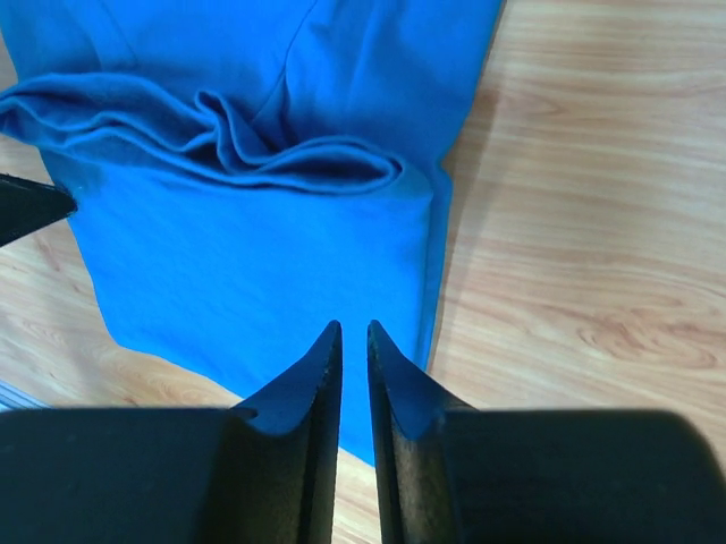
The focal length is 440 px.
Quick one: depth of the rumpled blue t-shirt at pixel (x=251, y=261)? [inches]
8.4 in.

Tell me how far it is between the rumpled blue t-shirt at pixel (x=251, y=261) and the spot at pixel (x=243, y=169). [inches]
2.6 in.

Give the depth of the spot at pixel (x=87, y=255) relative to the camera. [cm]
26.9 cm.

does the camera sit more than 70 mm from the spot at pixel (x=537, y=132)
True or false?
True.

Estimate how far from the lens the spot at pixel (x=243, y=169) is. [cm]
15.5 cm.

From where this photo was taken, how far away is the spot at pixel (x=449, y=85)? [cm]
14.0 cm.

